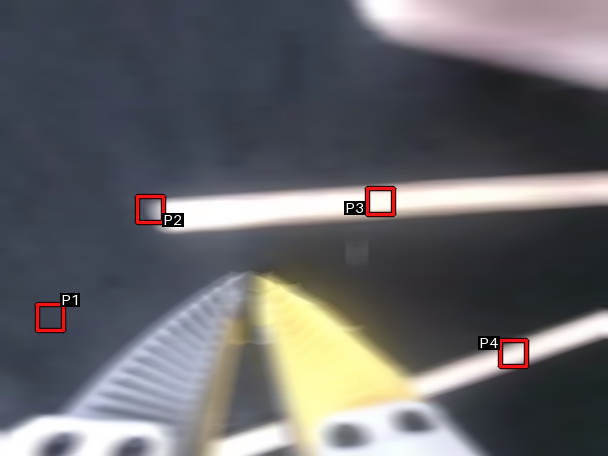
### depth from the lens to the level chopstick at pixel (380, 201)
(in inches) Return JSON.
{"estimate_in": 5.3}

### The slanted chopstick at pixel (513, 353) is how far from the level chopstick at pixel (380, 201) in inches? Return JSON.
{"estimate_in": 2.7}

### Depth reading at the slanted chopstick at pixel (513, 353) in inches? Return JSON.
{"estimate_in": 5.7}

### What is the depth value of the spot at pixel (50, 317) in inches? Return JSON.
{"estimate_in": 5.5}

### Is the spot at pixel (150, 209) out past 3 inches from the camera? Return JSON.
{"estimate": true}

